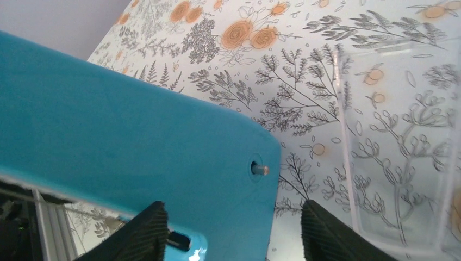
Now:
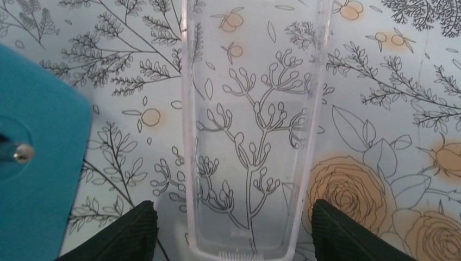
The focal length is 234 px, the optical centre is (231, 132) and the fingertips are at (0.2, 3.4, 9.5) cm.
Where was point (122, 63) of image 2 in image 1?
[296, 115]
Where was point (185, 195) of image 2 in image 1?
[348, 199]
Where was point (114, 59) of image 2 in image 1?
[291, 113]
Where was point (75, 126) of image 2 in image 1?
[276, 156]
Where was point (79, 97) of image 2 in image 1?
[273, 138]
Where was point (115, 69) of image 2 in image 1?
[292, 119]
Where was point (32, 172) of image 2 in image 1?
[264, 180]
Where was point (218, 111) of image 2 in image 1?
[367, 143]
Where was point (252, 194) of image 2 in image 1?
[400, 204]
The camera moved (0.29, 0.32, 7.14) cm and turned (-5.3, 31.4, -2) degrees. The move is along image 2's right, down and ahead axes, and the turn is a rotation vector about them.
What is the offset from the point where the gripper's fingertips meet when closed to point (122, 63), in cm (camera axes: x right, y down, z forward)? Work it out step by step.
In image 1: (296, 115)
Lens distortion: small
Without the rotation = (296, 115) rotated by (5.3, -31.4, 2) degrees = (165, 92)
Shift in x = 165 - 122 = 43 px
Pixels from centre = 165 - 231 = -66 px
Depth = (focal length * move right - pixels from centre * move ahead) / shift = (234 * 0.29 - (-66) * 7.14) / 43 = (67.86 - (-471.24)) / 43 = 539.1 / 43 = 12.5 cm
Right of the camera = (x - centre x) * depth / focal length = (122 - 231) * 12.5 / 234 = -5.8 cm
Down from the camera = (y - centre y) * depth / focal length = (63 - 132) * 12.5 / 234 = -3.7 cm
From the fingertips = (right, down, depth) - fingertips = (-5.8, -3.7, 12.5) - (0.2, 3.4, 9.5) = (-6.0, -7.1, 3.0) cm
Would closing now pinch that exact spot? no
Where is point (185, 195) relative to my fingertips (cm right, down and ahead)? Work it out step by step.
In image 1: (348, 199)
Lens distortion: small
Without the rotation = (348, 199) rotated by (5.3, -31.4, 2) degrees = (209, 172)
Shift in x = 209 - 185 = 24 px
Pixels from centre = 209 - 231 = -22 px
Depth = (focal length * move right - pixels from centre * move ahead) / shift = (234 * 0.29 - (-22) * 7.14) / 24 = (67.86 - (-157.08)) / 24 = 224.94 / 24 = 9.4 cm
Right of the camera = (x - centre x) * depth / focal length = (185 - 231) * 9.4 / 234 = -1.8 cm
Down from the camera = (y - centre y) * depth / focal length = (195 - 132) * 9.4 / 234 = 2.5 cm
From the fingertips = (right, down, depth) - fingertips = (-1.8, 2.5, 9.4) - (0.2, 3.4, 9.5) = (-2.0, -0.9, -0.1) cm
Would closing now pinch that exact spot? maybe
